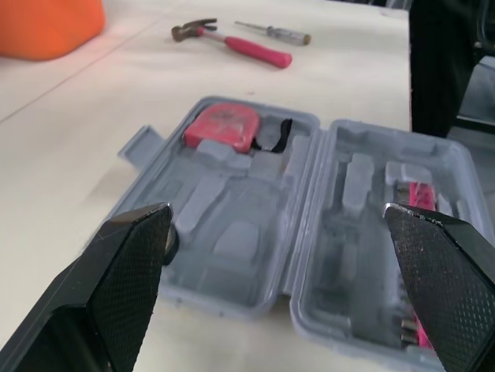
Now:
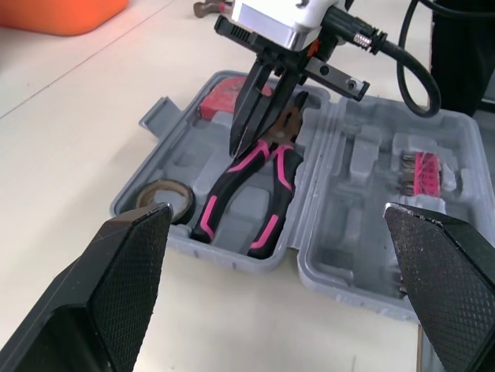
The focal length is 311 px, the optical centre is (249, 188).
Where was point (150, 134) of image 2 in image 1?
[130, 166]
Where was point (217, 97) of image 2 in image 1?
[203, 124]
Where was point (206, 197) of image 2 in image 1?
[190, 233]
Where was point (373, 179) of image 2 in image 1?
[367, 212]
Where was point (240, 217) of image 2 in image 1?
[227, 257]
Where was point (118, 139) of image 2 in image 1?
[97, 169]
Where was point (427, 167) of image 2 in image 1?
[422, 198]
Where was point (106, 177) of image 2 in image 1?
[82, 212]
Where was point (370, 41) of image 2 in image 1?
moved
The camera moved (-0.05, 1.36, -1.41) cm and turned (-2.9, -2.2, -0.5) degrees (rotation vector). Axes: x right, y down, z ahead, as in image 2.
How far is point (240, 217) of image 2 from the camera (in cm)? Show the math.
In image 1: (227, 257)
Lens distortion: small
With the camera's turn undone = (227, 257) rotated by (2.9, 2.2, 0.5) degrees = (239, 240)
Parallax in y = 240 - 217 = 23 px
Pixels from centre = 240 - 188 = 52 px
Depth = (focal length * move down - pixels from centre * move ahead) / parallax = (311 * 1.36 - 52 * (-1.41)) / 23 = (422.96 - (-73.32)) / 23 = 496.28 / 23 = 21.6 cm
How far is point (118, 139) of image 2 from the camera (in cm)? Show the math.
In image 1: (97, 169)
Lens distortion: small
With the camera's turn undone = (97, 169) rotated by (2.9, 2.2, 0.5) degrees = (111, 152)
Parallax in y = 152 - 139 = 13 px
Pixels from centre = 152 - 188 = -36 px
Depth = (focal length * move down - pixels from centre * move ahead) / parallax = (311 * 1.36 - (-36) * (-1.41)) / 13 = (422.96 - 50.76) / 13 = 372.2 / 13 = 28.6 cm
